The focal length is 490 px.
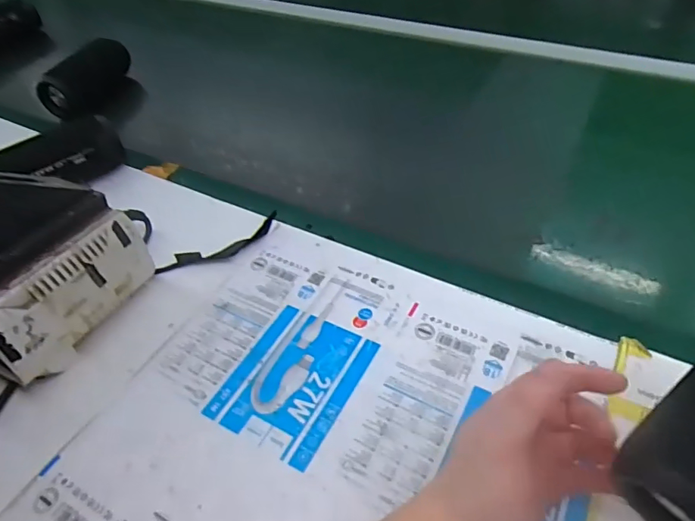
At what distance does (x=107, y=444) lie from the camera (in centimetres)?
38.9

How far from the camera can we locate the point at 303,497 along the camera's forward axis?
13.44 inches

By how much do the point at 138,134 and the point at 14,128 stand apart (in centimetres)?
22.2

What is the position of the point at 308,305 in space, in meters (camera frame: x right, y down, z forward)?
(-0.036, 0.042, 0.458)

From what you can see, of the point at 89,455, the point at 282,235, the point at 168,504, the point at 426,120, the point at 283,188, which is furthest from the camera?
the point at 426,120

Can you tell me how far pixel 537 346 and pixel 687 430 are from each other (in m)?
0.168

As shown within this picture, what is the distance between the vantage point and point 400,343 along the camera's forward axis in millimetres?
420

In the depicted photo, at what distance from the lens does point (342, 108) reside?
75.3cm

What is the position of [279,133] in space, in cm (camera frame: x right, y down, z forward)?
(-9.8, -18.3, 71.2)

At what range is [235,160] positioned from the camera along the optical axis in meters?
0.657

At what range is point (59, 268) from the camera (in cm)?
39.2

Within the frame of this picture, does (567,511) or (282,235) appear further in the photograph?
(282,235)

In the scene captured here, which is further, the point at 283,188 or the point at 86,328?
the point at 283,188

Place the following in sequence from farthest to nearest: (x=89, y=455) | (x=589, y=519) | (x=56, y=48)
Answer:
(x=56, y=48)
(x=89, y=455)
(x=589, y=519)

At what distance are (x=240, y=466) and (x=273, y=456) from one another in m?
0.025

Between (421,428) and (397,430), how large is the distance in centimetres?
1.8

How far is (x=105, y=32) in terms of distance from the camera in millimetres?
1066

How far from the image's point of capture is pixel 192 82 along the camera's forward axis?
2.746ft

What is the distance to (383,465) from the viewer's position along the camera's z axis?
0.353 metres

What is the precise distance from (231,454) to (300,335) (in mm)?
114

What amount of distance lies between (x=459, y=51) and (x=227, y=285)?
1.892 feet

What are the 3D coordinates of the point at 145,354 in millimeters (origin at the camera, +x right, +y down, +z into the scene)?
(-178, 82, 435)
